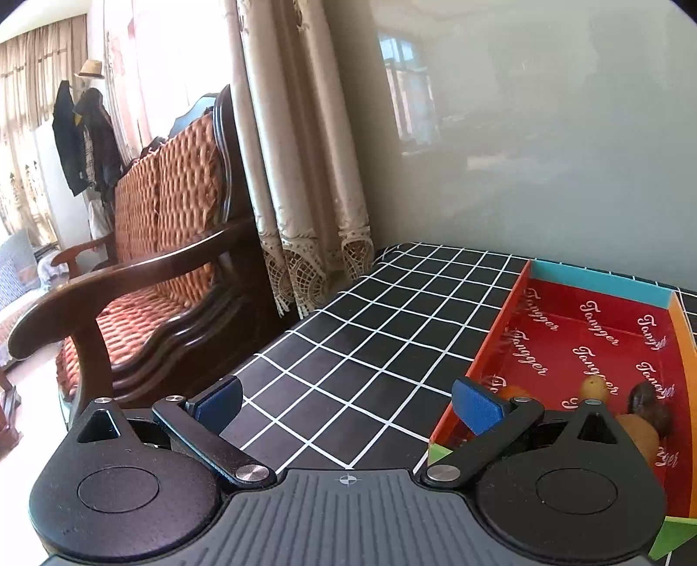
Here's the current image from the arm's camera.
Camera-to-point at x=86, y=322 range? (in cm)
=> around 42.3 centimetres
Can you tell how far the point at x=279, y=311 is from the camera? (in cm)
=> around 66.1 centimetres
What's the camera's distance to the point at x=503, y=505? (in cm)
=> around 4.7 centimetres
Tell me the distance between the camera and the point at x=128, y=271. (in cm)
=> around 46.4 centimetres
